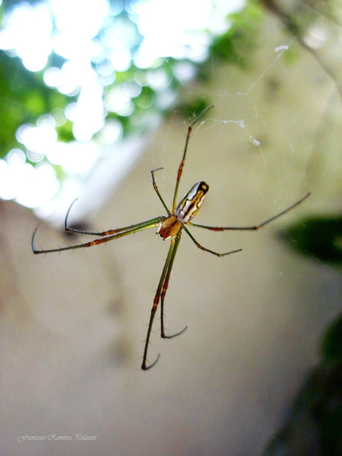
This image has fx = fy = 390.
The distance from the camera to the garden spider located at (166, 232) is 5.1cm.
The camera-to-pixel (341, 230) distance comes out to 5.6cm.
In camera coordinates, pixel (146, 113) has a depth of 6.9cm.
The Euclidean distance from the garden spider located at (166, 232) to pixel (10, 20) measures 3.7cm.
